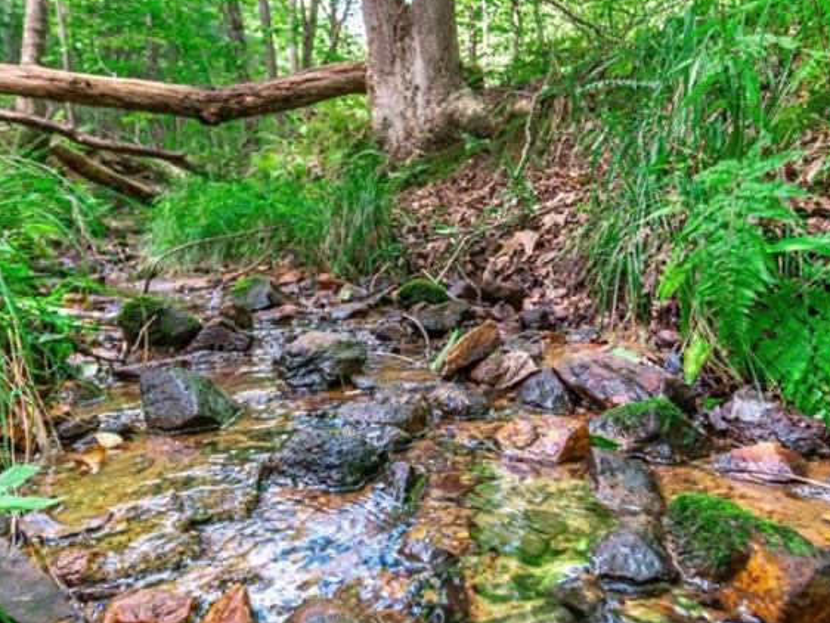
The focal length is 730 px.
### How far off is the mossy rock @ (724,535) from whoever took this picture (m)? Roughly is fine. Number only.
0.94

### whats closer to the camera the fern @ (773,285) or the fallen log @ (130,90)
fern

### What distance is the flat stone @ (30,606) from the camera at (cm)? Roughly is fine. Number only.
82

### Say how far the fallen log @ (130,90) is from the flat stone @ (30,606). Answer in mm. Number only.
3045

